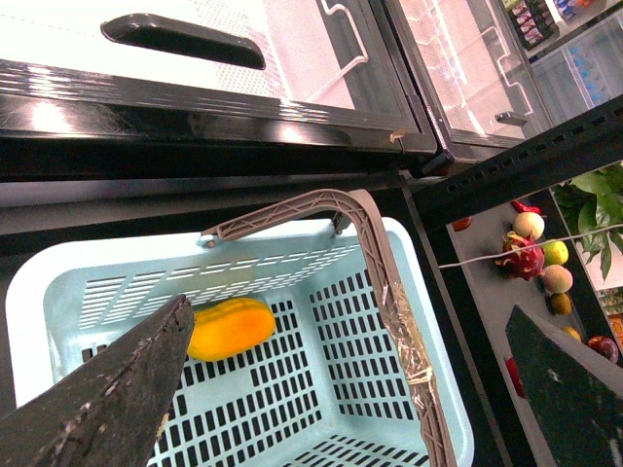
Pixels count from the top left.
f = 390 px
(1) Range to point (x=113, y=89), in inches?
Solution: It's 12.5in away.
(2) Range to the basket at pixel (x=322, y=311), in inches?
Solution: It's 21.9in away.
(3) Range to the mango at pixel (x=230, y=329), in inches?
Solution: It's 17.4in away.
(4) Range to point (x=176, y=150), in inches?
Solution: It's 14.1in away.
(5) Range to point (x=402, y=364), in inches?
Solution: It's 8.7in away.
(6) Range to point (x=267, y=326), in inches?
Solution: It's 18.9in away.
